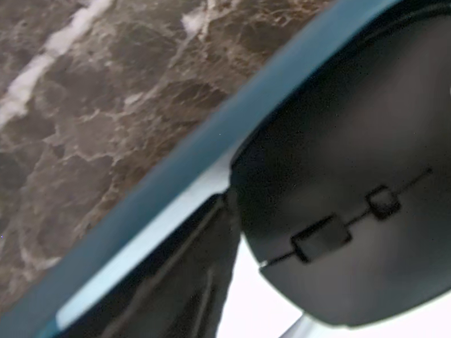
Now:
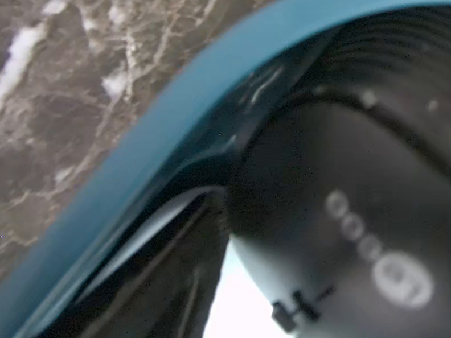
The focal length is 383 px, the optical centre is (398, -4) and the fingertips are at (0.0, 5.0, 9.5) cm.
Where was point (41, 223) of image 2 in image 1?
[104, 142]
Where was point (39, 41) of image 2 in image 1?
out of view
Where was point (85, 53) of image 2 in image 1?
out of view
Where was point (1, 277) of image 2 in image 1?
[61, 188]
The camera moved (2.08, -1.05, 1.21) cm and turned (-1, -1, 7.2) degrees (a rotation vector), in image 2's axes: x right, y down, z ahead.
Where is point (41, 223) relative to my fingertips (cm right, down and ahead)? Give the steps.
Match in image 1: (104, 142)
Lens distortion: small
Corrected for the turn = (104, 142) rotated by (1, 1, -7.2) degrees = (136, 167)
Disparity in x = 136 - 41 = 95 px
Pixels from centre = 136 - 398 = -262 px
Depth = (focal length × move right - pixels from centre × move ahead) / disparity = (383 × 2.08 - (-262) × 1.21) / 95 = (796.64 - (-317.02)) / 95 = 1113.66 / 95 = 11.7 cm
Right of the camera ≈ -10.9 cm
Down from the camera ≈ 6.5 cm
From the fingertips = (right, down, depth) - fingertips = (-10.9, 6.5, 11.7) - (0.0, 5.0, 9.5) = (-10.9, 1.5, 2.2) cm
Would the fingertips close on that exact spot? no
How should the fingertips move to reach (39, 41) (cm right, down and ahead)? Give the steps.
Match in image 1: out of view, so can't triangulate
Depth by eye ≈ 10.8 cm
Right of the camera = (x - centre x) × depth / focal length = (39 - 398) × 10.8 / 383 = -10.1 cm
Down from the camera = (y - centre y) × depth / focal length = (41 - (-4)) × 10.8 / 383 = 1.3 cm
From the fingertips = (right, down, depth) - fingertips = (-10.1, 1.3, 10.8) - (0.0, 5.0, 9.5) = (-10.1, -3.7, 1.3) cm
Would the fingertips close on that exact spot? no
